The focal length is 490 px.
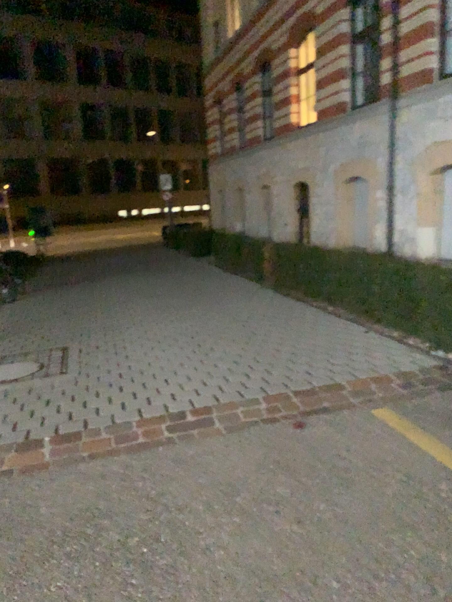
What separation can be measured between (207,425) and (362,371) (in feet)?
4.85

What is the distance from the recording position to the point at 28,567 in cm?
221

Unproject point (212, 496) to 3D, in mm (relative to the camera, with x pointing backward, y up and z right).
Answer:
(-2623, -1077, -70)

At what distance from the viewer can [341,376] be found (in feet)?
13.5

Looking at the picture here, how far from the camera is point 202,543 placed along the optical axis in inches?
89.1

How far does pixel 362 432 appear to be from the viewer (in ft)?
10.5

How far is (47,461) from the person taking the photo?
10.4 ft

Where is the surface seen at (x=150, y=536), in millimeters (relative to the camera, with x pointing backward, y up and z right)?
(-2344, -1153, -354)

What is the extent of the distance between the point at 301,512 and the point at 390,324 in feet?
9.76

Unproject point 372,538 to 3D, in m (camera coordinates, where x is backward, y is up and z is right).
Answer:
(-2.21, -1.10, 0.66)

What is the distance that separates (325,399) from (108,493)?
175 centimetres

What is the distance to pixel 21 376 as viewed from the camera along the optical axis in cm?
473

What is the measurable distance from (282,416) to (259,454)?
55cm

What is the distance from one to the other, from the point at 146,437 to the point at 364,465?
1460 mm

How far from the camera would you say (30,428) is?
3.64m

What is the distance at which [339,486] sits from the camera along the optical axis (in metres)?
2.62

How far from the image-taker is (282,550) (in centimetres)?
218
